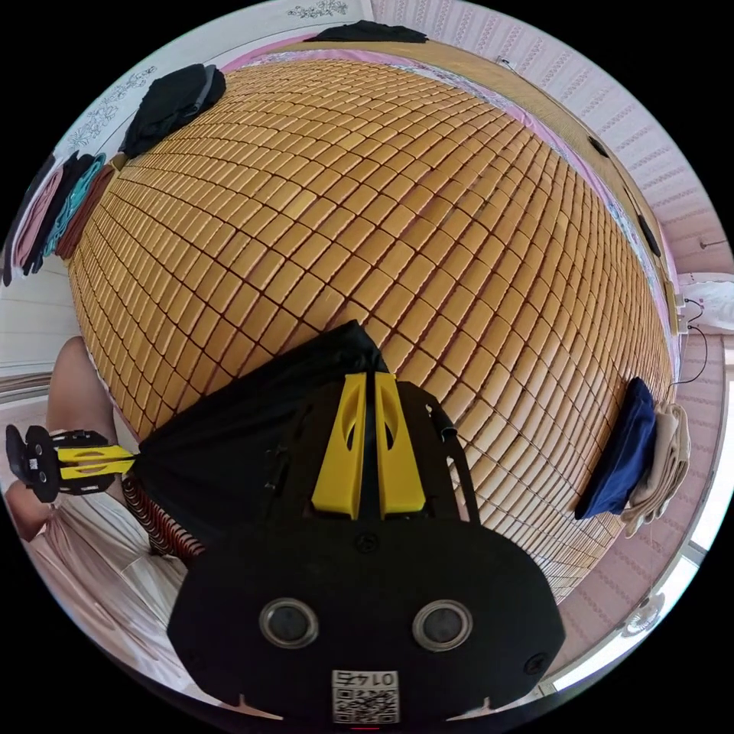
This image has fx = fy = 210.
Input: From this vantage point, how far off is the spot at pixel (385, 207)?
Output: Approximately 22.0 centimeters.
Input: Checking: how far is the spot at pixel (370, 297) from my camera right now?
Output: 22.3 centimeters.
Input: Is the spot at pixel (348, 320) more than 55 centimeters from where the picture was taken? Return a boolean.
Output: false
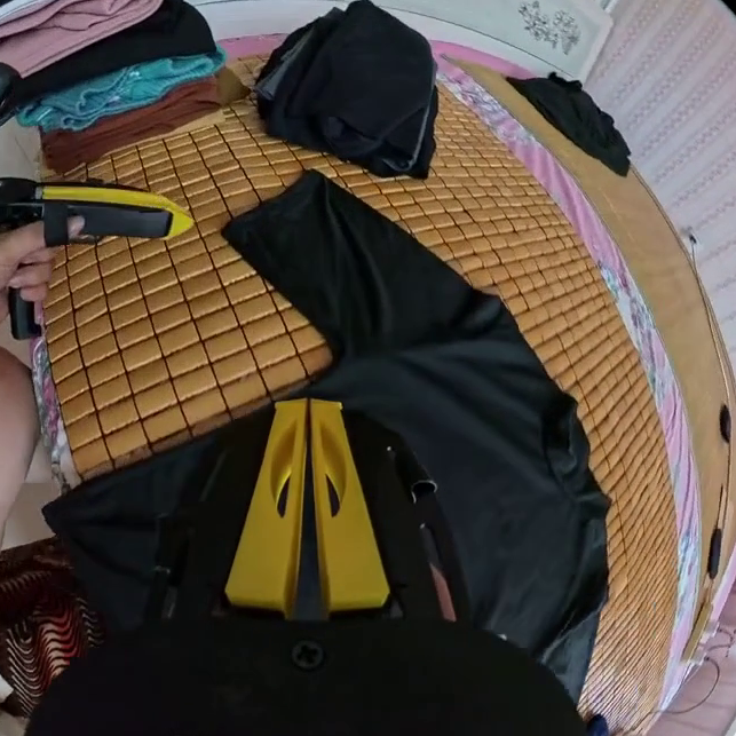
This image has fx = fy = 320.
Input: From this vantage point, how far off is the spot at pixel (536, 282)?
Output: Approximately 50.7 centimeters.
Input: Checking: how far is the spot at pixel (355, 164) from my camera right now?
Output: 45.9 centimeters.
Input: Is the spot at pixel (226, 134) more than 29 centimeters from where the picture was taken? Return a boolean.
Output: true
